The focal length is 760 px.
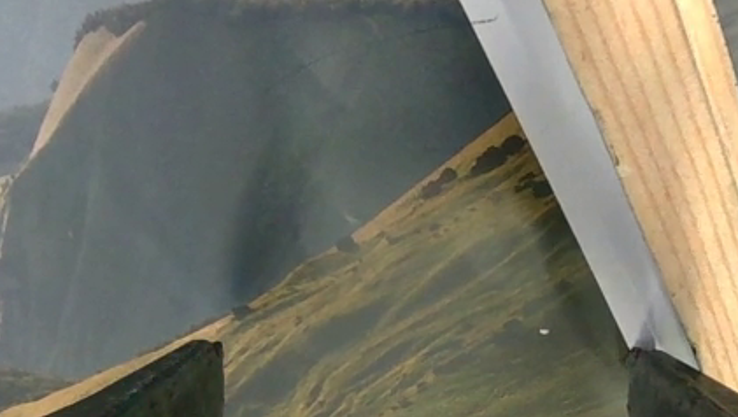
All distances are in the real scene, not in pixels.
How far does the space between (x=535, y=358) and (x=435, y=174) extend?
48 millimetres

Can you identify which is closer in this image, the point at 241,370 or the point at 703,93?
the point at 703,93

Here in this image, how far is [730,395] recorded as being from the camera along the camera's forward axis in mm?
106

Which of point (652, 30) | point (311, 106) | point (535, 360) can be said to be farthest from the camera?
point (535, 360)

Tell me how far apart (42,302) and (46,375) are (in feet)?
0.081

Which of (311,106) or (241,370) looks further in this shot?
(241,370)

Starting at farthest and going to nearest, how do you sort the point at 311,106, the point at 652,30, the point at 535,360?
the point at 535,360
the point at 311,106
the point at 652,30

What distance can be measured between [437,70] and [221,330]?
76mm

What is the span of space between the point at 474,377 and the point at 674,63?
7.9 centimetres

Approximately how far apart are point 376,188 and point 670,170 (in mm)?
50

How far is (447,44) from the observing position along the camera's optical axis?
0.390 feet

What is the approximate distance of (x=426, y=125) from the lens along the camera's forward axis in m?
0.127

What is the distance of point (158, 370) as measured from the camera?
0.416ft

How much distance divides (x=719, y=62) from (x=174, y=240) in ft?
0.337

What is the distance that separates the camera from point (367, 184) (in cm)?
13.6

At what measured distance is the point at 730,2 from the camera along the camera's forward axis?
0.107 m

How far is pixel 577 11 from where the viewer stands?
10.9 centimetres

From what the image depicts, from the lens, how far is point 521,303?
0.145 metres

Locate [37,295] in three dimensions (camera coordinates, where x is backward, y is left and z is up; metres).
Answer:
(-0.167, 0.070, -0.019)

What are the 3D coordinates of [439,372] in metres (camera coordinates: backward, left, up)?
(-0.159, -0.015, -0.035)

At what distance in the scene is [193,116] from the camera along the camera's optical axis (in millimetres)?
135

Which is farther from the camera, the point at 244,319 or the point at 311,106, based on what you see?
the point at 244,319

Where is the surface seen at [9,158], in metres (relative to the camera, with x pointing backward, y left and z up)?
(-0.147, 0.066, 0.009)
